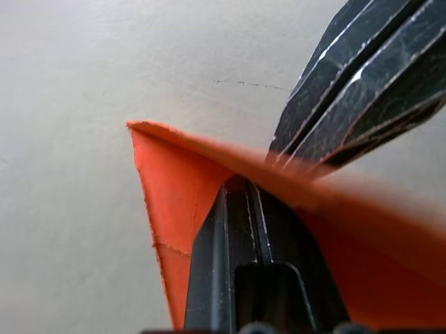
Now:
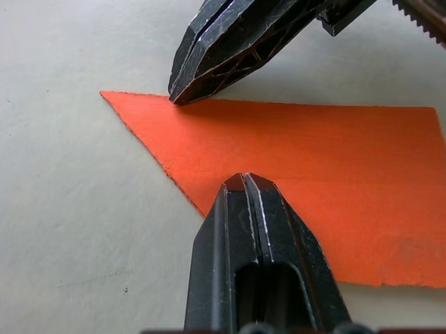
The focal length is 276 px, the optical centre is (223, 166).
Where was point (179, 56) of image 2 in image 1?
moved
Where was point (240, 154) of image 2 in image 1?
hidden
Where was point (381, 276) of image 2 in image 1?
out of view
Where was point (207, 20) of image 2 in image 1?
moved
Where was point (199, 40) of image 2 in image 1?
moved
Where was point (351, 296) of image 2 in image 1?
out of view
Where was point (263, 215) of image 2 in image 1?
on the gripper
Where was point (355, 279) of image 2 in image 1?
out of view
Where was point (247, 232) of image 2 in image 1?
on the gripper
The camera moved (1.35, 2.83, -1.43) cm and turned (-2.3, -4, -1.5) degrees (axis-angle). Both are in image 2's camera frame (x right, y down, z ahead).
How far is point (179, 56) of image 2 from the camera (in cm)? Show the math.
Same point in image 1: it moved, so can't triangulate
Depth ≈ 10.9 cm
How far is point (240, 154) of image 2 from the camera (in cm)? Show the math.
Same point in image 1: hidden, so can't triangulate
Depth ≈ 10.5 cm
